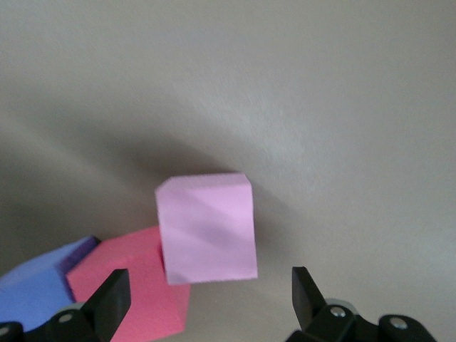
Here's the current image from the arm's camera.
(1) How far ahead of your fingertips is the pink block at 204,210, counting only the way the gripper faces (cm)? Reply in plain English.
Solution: Something like 1.0 cm.
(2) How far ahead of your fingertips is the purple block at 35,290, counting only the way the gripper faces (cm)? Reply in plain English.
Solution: Something like 0.5 cm.
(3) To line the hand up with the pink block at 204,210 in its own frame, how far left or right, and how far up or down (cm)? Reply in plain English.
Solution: Shift 0.4 cm left and 3.5 cm up.
